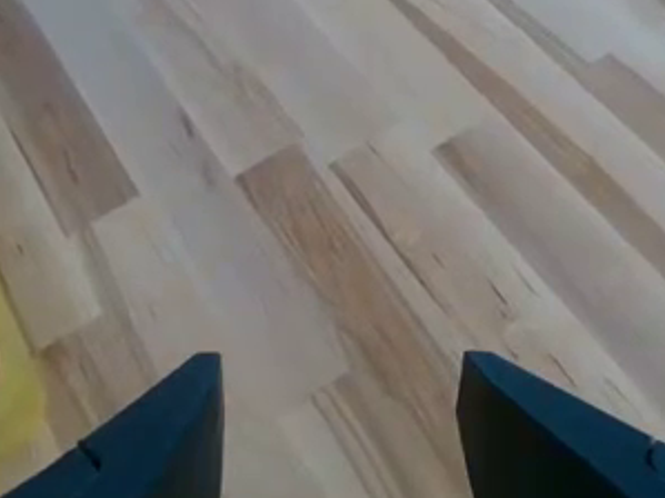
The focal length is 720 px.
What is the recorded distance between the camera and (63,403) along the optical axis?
0.32m

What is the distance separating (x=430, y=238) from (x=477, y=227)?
0.074 feet

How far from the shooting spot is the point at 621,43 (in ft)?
1.28

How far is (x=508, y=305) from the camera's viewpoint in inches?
12.87

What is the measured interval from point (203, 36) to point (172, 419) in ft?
1.21

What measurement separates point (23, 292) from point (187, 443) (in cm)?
30.0

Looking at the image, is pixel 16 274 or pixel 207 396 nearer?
pixel 207 396

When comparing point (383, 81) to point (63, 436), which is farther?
point (383, 81)

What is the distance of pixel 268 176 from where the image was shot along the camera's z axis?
0.37 metres

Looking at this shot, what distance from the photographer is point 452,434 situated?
302mm

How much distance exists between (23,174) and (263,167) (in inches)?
5.14

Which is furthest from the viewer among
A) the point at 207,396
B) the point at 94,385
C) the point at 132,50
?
the point at 132,50

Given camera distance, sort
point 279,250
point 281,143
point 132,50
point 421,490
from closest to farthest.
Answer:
point 421,490 → point 279,250 → point 281,143 → point 132,50

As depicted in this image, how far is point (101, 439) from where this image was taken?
7.3 centimetres

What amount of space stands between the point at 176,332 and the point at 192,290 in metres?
0.02

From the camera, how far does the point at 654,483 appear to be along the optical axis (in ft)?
0.22

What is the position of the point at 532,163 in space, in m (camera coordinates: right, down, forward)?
(0.097, -0.042, 0.361)

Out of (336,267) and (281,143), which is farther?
(281,143)

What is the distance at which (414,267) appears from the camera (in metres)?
0.34

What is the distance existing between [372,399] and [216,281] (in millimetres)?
92

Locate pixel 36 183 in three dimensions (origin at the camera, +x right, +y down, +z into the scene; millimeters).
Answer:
(-158, -35, 373)

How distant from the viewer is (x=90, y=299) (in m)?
0.34

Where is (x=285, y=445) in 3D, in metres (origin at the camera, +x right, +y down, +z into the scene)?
(-0.020, 0.083, 0.303)
